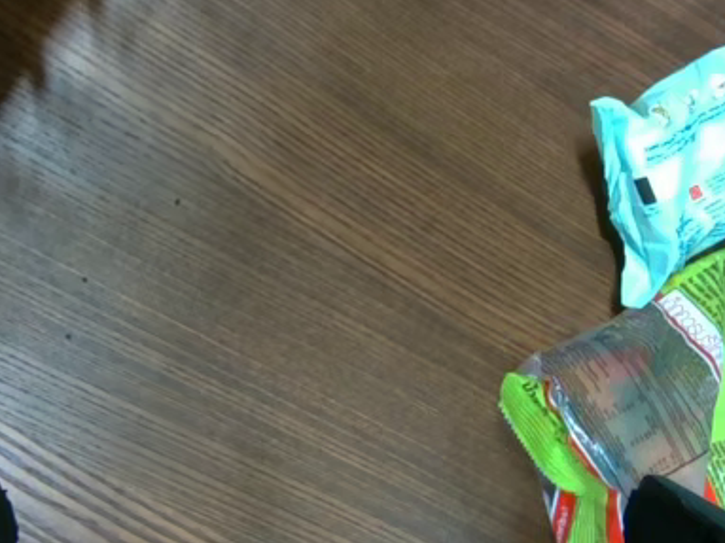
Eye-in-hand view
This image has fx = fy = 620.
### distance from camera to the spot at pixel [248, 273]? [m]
Approx. 0.237 m.

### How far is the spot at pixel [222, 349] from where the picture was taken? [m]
Approx. 0.234 m.

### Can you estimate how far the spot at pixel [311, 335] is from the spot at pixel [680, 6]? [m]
Approx. 0.211 m.

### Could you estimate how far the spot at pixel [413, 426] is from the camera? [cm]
Approx. 24.8 cm.

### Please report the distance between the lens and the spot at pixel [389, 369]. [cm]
Approx. 24.6 cm.

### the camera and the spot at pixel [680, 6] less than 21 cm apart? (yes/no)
No.

